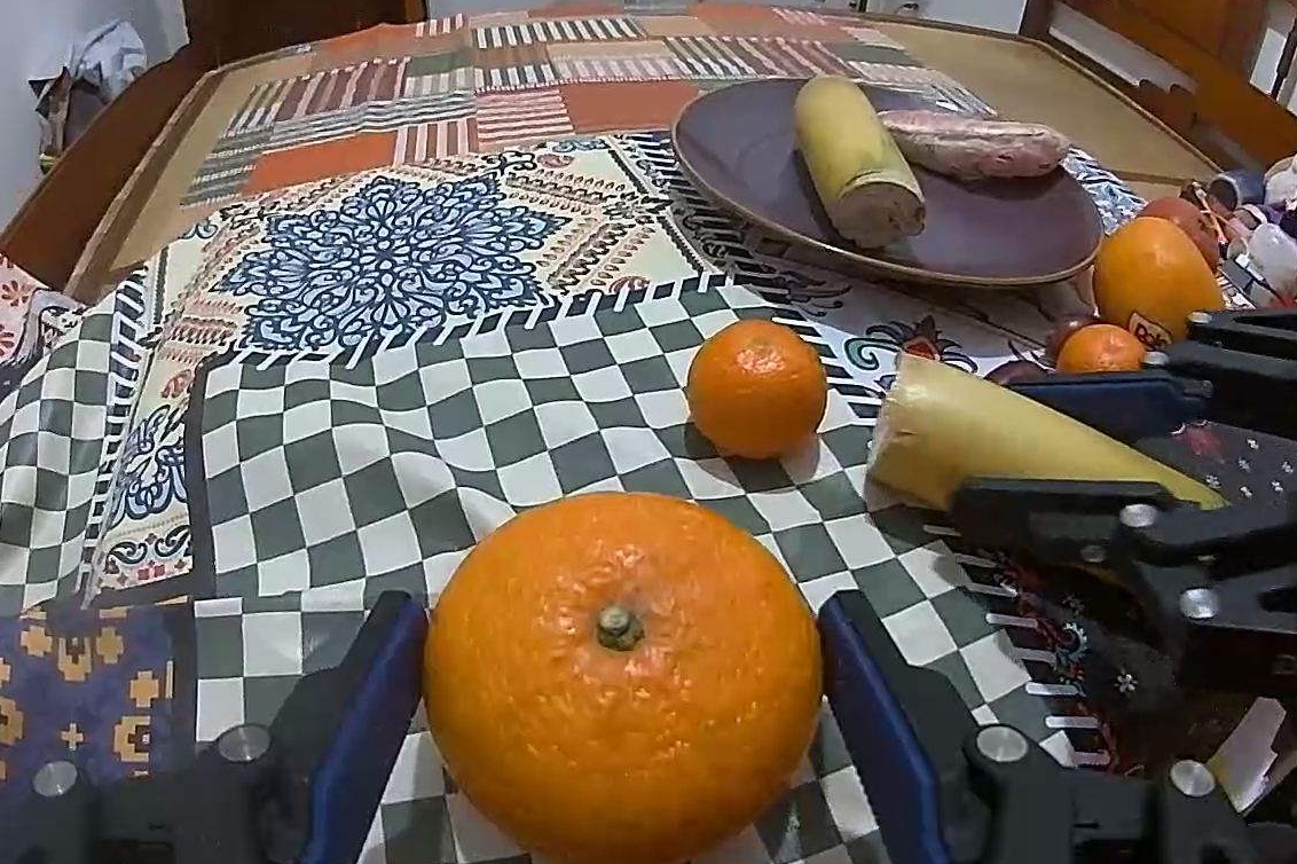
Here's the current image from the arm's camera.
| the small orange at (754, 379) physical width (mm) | 36 |
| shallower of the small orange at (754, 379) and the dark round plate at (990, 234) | small orange |
